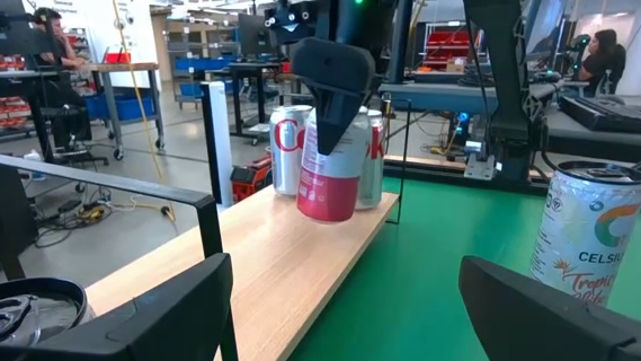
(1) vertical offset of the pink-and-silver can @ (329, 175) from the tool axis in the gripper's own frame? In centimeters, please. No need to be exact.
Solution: down 4 cm
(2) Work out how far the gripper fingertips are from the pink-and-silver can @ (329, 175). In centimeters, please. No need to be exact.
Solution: 27 cm
